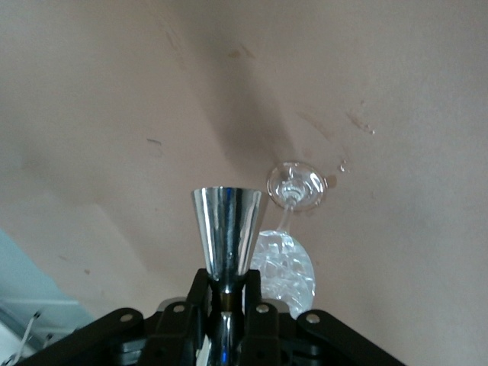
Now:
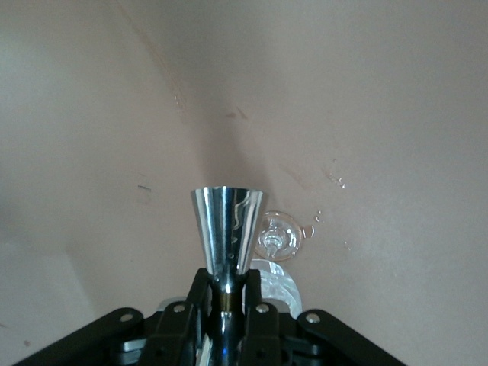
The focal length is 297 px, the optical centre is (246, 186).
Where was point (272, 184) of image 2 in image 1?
[289, 133]
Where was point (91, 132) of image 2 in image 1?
[87, 85]
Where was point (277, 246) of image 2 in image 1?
[297, 199]
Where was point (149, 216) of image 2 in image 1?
[165, 169]
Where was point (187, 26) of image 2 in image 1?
out of view
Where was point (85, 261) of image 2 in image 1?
[115, 210]
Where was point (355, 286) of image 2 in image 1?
[383, 234]
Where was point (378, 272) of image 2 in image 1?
[409, 221]
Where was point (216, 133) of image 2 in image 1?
[219, 77]
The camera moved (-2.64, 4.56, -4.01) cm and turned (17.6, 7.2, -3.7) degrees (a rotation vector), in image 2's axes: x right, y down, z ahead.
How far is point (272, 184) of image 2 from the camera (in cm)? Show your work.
Match in image 1: (289, 133)
Lens distortion: small
Without the rotation = (289, 133) rotated by (-17.6, -7.2, 3.7) degrees = (251, 227)
Disparity in y = 227 − 184 = 43 px
Pixels from centre = 227 − 186 = 41 px
Depth = (focal length × move down − pixels from centre × move ahead) / disparity = (297 × 4.56 − 41 × (-4.01)) / 43 = (1354.32 − (-164.41)) / 43 = 1518.73 / 43 = 35.3 cm
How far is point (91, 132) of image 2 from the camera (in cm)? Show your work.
Match in image 1: (87, 85)
Lens distortion: small
Without the rotation = (87, 85) rotated by (-17.6, -7.2, 3.7) degrees = (51, 165)
Disparity in x = 51 − 91 = -40 px
Pixels from centre = 51 − 246 = -195 px
Depth = (focal length × move right − pixels from centre × move ahead) / disparity = (297 × (-2.64) − (-195) × (-4.01)) / (-40) = (-784.08 − 781.95) / (-40) = -1566.03 / (-40) = 39.2 cm
